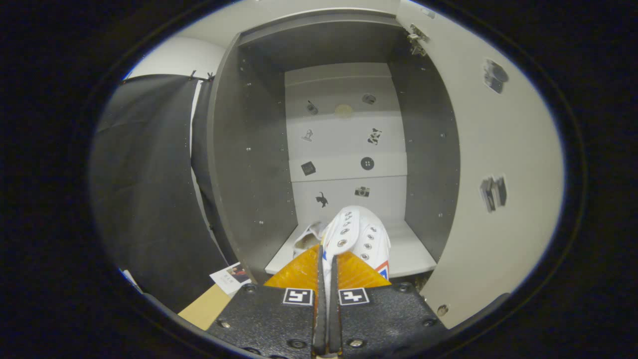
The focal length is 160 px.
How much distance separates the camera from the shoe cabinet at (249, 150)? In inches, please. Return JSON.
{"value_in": 11.4}
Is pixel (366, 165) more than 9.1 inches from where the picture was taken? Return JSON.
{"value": true}
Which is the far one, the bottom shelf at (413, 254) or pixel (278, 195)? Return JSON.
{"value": "pixel (278, 195)"}
